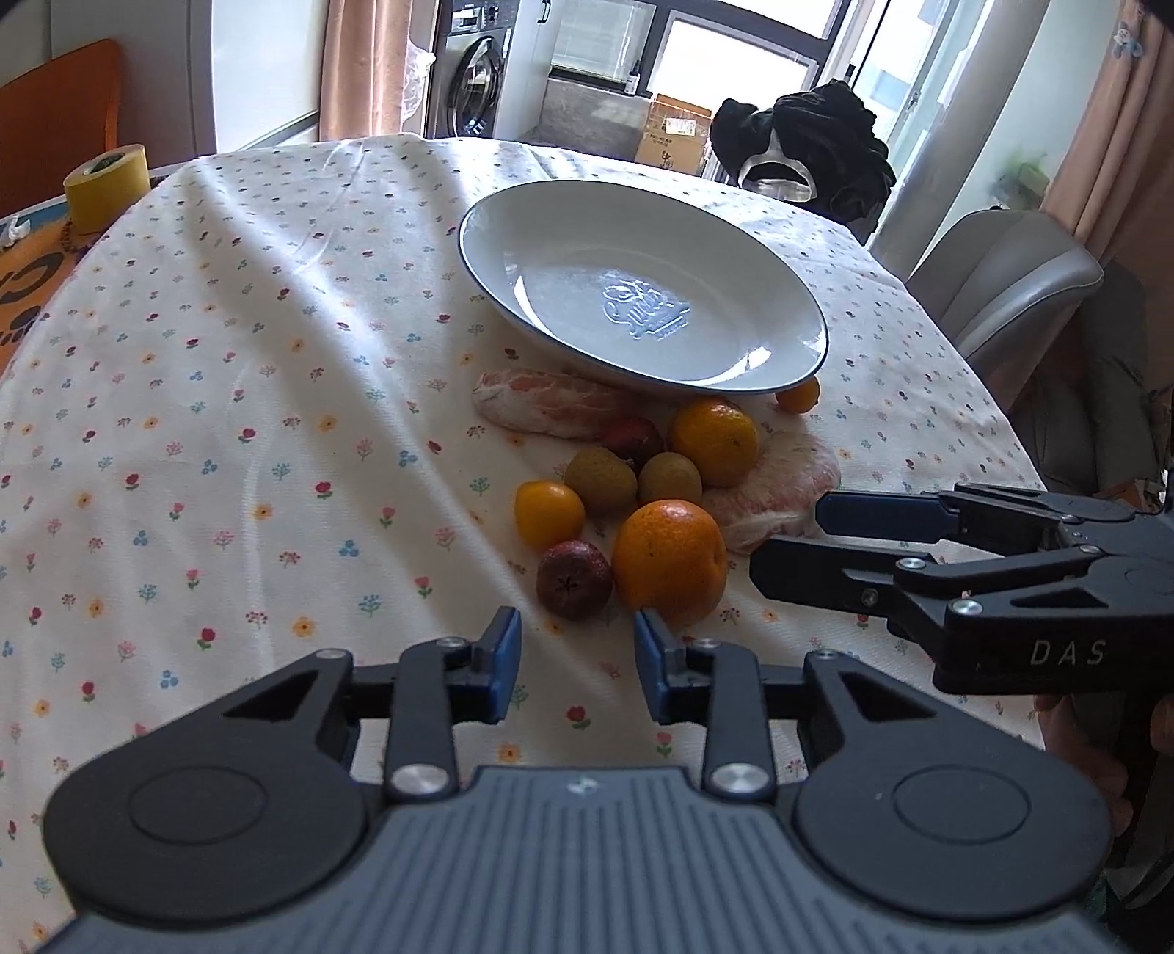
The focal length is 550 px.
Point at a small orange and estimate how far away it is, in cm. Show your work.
Pixel: (670, 568)
Opposite edges: (612, 564), (727, 564)
Apparent size = 727 - 612 = 115 px
Actual size ~ 3.9 cm
Distance from the camera = focal length * actual size / apparent size = 550 * 3.9 / 115 = 18.7 cm
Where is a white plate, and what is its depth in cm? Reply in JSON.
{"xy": [642, 286], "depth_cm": 30.9}
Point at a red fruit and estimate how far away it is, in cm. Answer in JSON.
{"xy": [633, 439], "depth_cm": 21.4}
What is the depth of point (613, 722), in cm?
16.2
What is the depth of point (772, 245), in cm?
41.5
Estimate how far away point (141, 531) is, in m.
0.158
